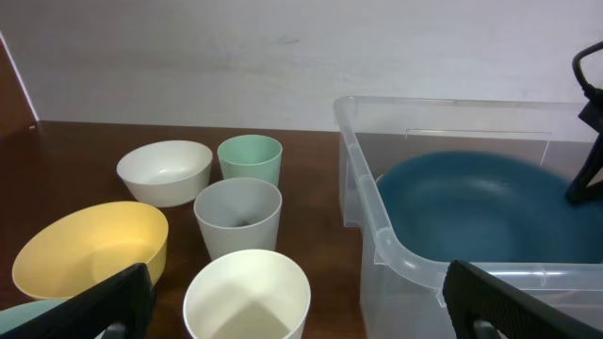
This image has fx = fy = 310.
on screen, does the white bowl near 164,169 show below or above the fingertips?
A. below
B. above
B
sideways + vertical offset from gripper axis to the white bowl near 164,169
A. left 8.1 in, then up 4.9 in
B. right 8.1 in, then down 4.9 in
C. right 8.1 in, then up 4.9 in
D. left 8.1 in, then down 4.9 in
D
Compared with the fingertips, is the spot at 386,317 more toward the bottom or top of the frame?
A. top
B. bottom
B
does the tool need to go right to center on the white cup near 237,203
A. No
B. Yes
A
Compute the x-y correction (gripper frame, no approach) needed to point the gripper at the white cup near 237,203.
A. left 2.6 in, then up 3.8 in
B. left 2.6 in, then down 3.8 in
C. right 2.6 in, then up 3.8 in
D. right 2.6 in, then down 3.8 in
B
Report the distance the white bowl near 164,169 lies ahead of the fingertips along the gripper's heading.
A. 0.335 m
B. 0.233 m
A
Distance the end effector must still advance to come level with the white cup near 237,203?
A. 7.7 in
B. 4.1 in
A
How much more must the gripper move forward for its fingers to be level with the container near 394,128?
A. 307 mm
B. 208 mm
A
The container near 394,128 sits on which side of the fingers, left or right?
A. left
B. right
B
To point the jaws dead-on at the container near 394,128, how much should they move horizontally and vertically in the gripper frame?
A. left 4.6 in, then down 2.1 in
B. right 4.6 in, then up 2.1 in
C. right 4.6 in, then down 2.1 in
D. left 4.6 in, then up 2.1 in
C
